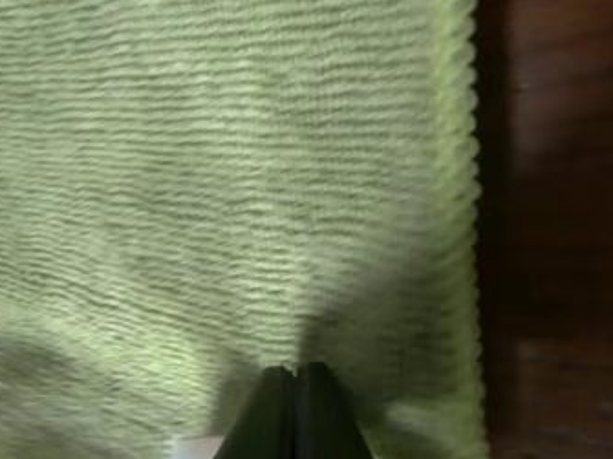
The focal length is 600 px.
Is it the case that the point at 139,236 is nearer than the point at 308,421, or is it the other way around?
the point at 308,421

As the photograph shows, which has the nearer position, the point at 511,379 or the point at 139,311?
the point at 511,379

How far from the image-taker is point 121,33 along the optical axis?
0.315ft

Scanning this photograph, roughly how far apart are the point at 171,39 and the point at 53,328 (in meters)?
0.075

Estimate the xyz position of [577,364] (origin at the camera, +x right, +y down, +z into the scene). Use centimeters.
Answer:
(3.4, 1.7, 7.7)

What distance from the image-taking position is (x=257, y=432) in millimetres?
71

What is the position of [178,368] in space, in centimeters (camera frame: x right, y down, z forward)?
(-2.4, 2.6, 11.3)

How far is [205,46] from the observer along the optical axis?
88mm

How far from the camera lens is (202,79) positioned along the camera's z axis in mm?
90

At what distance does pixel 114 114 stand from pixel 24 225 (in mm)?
40

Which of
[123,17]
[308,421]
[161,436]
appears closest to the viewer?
[308,421]

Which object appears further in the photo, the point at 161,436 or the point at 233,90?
the point at 161,436

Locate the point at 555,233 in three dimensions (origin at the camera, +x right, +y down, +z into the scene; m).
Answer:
(0.030, 0.000, 0.073)

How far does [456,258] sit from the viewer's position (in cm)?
8.0

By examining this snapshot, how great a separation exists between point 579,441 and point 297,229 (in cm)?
4.7

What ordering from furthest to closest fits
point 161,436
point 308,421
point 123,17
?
1. point 161,436
2. point 123,17
3. point 308,421

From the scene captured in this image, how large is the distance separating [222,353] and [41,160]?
54 millimetres

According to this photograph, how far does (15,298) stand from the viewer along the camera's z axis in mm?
137

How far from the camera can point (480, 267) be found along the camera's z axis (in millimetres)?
80

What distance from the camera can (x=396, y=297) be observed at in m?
0.086

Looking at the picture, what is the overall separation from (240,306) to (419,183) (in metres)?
0.038

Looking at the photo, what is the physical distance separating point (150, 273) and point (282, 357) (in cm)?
2.9

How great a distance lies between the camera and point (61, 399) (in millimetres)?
138
